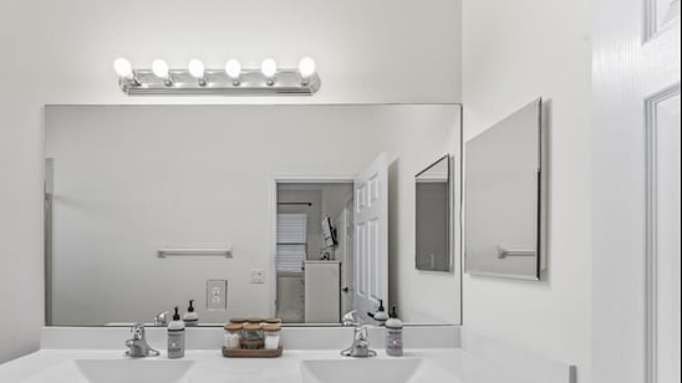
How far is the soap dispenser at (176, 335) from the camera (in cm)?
159.9
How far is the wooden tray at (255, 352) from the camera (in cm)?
162.9
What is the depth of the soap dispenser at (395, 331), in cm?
162.9
